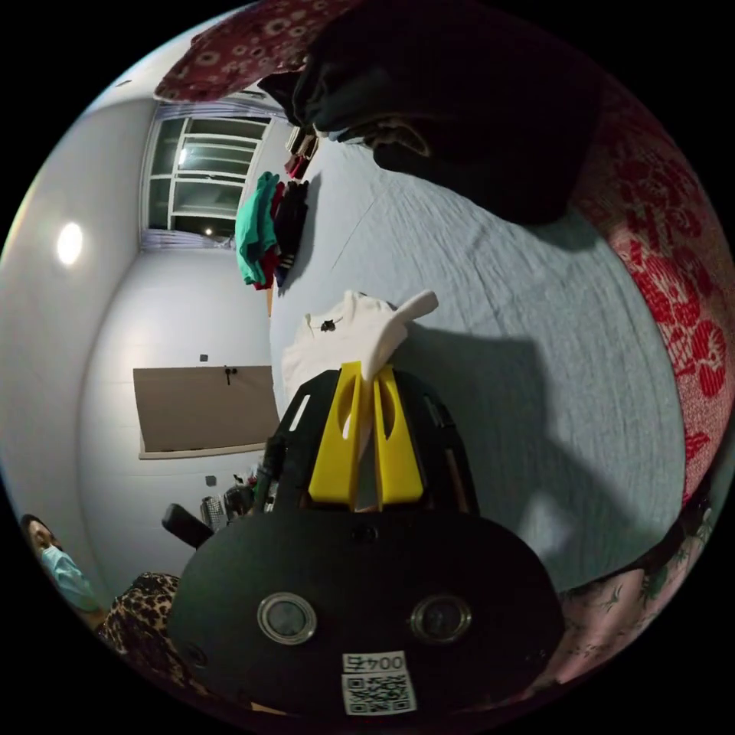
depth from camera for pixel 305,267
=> 1.9 feet.
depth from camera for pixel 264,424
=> 8.0 feet.
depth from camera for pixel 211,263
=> 10.5 feet.
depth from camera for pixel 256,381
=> 7.6 feet.
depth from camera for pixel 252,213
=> 1.7 feet.
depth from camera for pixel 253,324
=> 10.5 feet.
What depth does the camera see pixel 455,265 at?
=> 0.7 feet.
